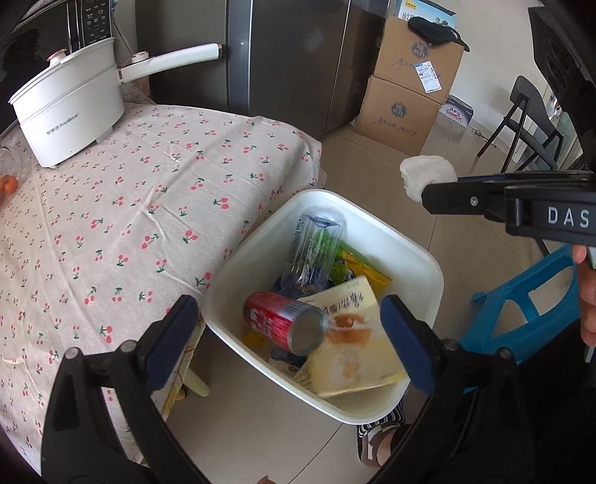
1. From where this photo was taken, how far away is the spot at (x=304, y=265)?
about 0.295 m
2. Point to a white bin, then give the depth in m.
(x=427, y=267), 0.250 m
